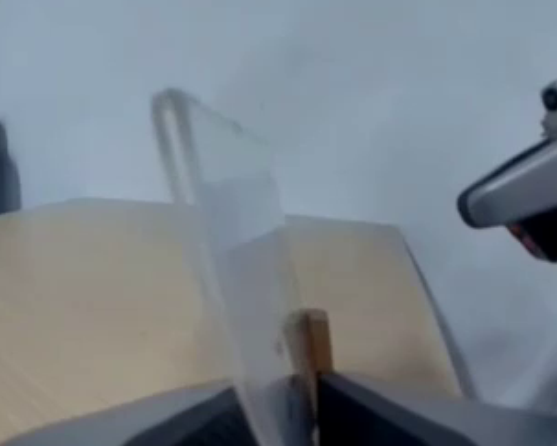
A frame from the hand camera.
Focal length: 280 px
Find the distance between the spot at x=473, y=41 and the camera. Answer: Depth: 46.5 centimetres.
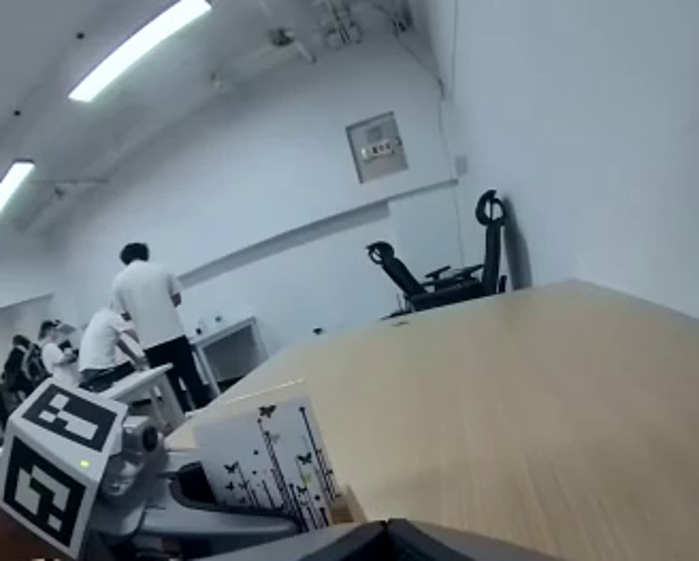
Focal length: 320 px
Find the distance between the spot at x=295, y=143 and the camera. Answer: Depth: 303.6 centimetres.
